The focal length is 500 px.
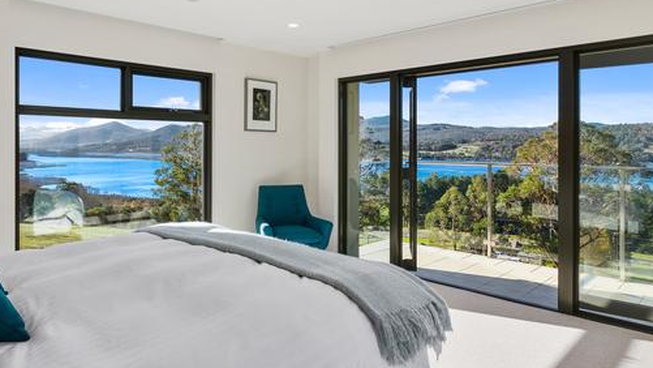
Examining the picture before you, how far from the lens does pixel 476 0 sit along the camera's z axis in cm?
368

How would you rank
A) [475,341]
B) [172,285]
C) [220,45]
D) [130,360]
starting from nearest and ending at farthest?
[130,360], [172,285], [475,341], [220,45]

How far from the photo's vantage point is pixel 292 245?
258 cm

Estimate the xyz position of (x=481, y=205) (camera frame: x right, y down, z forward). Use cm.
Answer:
(154, 21, 506)

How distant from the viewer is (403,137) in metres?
4.93

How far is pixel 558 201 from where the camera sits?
158 inches

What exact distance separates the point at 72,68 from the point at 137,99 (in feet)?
1.95

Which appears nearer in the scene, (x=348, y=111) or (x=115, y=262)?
(x=115, y=262)

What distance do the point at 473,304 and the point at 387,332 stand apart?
245 centimetres

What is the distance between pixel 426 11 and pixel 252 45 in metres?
1.88

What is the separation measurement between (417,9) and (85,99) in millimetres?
2810

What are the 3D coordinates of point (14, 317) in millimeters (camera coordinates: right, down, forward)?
(-891, 382, 1384)

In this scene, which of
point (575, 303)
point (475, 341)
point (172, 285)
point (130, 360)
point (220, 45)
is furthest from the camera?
point (220, 45)

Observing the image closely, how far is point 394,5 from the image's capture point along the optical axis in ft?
12.4

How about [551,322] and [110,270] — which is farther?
[551,322]

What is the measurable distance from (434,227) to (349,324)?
3550 mm

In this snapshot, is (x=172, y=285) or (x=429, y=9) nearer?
(x=172, y=285)

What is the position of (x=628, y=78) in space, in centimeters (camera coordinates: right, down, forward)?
(211, -73, 359)

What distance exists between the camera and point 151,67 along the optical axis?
438 cm

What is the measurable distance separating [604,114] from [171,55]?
3.57 meters

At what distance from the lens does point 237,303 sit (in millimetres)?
1691

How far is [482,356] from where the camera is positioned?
3006 mm

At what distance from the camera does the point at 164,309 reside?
1.64 metres
